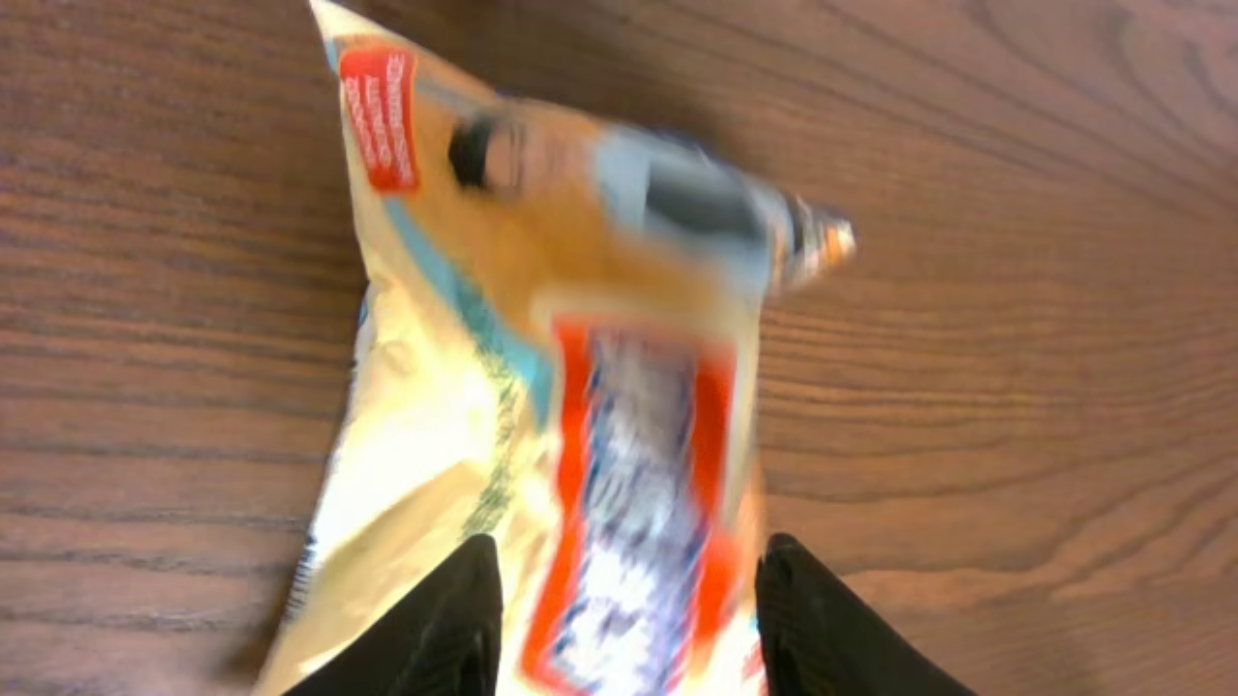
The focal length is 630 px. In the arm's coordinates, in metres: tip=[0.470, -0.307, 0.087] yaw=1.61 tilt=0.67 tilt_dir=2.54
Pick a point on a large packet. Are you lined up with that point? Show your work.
Large packet: at (577, 252)
Going straight down, the gripper lands at: (518, 510)
Error right in the picture: about 0.006 m
Error up in the picture: about 0.056 m
Picture right, in the arm's axes = (cos(yaw), sin(yaw)) = (cos(1.61), sin(1.61)) = (-0.039, 0.999)
Picture up, in the arm's axes = (-sin(yaw), cos(yaw)) = (-0.999, -0.039)
Move = error right * picture right + error up * picture up = 0.006 * (-0.039, 0.999) + 0.056 * (-0.999, -0.039) = (-0.056, 0.004) m
New position = tip + move = (0.470, -0.307) + (-0.056, 0.004) = (0.414, -0.303) m
Distance to move = sqrt((-0.056)^2 + 0.004^2) = 0.056 m
Lined up (within 0.02 m)? 0.056 >= 0.02, so no
